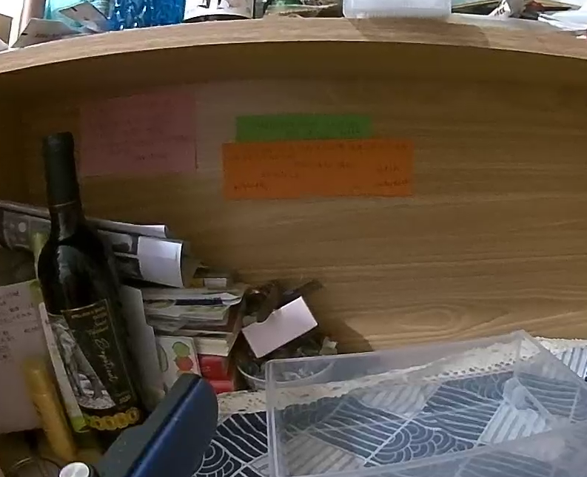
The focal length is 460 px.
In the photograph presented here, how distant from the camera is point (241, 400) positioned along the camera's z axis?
16.79 inches

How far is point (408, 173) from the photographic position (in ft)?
1.594

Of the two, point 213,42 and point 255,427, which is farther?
point 255,427

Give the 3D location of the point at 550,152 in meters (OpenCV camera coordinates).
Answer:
(0.298, -0.105, 0.469)

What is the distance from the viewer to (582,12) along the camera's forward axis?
28.6 cm

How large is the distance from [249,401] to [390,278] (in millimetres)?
214

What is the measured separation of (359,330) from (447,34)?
36.9cm

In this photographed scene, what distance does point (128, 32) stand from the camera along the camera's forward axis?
0.260 meters

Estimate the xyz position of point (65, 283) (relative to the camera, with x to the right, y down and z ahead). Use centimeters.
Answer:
(-18.3, 3.3, 32.7)

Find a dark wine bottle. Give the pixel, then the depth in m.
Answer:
(80, 303), 0.328 m

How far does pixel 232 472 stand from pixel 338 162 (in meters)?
0.328

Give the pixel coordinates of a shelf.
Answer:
[333, 48]

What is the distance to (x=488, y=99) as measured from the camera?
0.459 m

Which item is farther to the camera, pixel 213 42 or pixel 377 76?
pixel 377 76

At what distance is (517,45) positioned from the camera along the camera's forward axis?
0.248 meters

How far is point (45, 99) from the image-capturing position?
463 mm

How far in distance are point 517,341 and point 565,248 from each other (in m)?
0.173

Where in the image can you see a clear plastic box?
(428, 429)

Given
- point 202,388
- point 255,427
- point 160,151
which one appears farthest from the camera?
point 160,151

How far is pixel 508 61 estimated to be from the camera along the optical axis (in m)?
0.300
